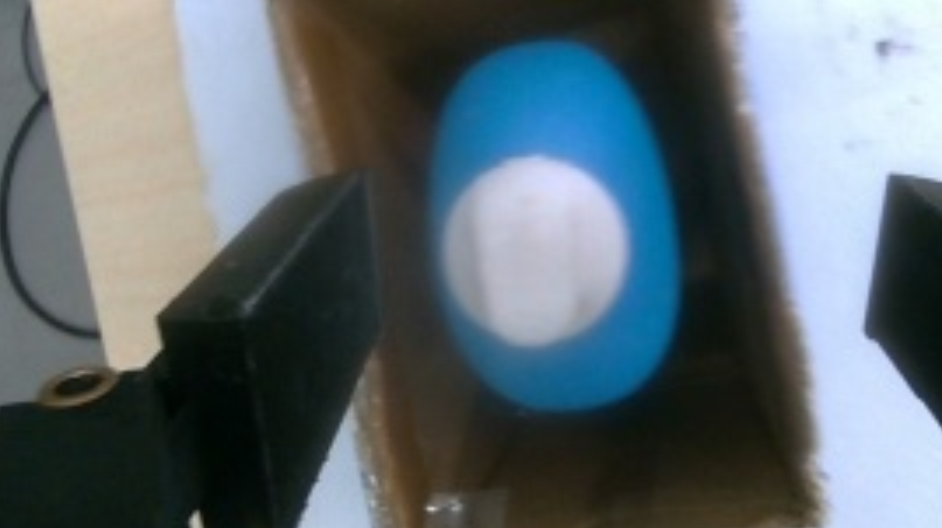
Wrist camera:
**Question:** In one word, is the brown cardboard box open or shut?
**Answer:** Open

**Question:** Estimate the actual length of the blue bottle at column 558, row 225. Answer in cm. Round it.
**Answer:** Roughly 8 cm at its longest.

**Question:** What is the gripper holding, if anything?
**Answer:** Nothing

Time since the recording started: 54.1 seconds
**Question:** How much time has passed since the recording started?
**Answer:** 54.1 seconds have passed since the recording started.

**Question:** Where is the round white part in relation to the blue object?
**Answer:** On top of it

